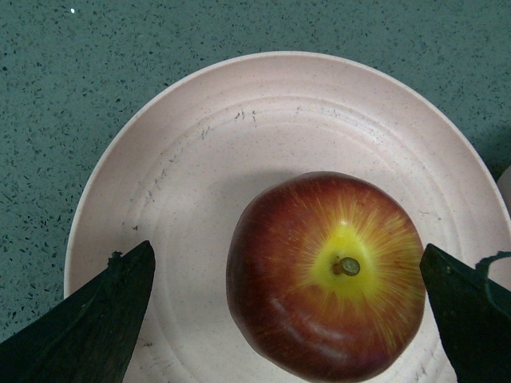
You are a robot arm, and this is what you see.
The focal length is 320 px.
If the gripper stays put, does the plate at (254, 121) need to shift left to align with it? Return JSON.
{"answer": false}
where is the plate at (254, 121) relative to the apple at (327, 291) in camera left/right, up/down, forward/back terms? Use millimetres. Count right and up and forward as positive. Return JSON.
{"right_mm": -24, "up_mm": 74, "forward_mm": 83}
